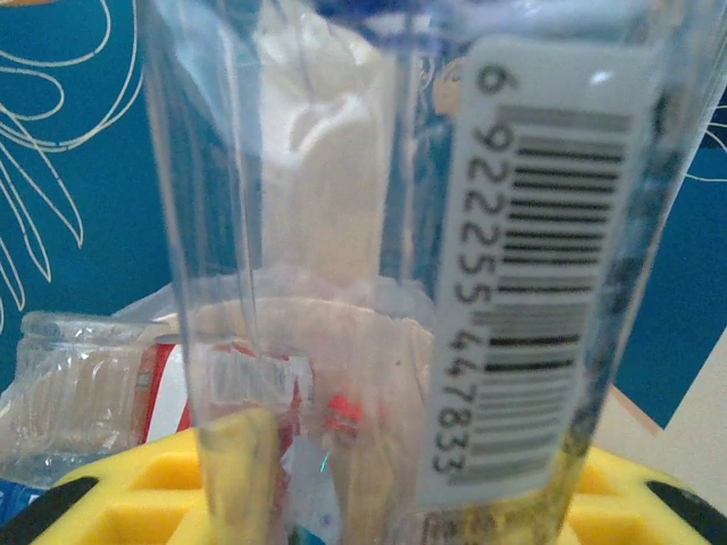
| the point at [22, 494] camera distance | 7.0 inches |
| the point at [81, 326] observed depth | 8.3 inches |
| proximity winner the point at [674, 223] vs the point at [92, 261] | the point at [92, 261] |
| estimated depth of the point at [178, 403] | 6.3 inches |
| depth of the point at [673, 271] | 18.1 inches |
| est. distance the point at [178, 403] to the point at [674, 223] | 19.6 inches |
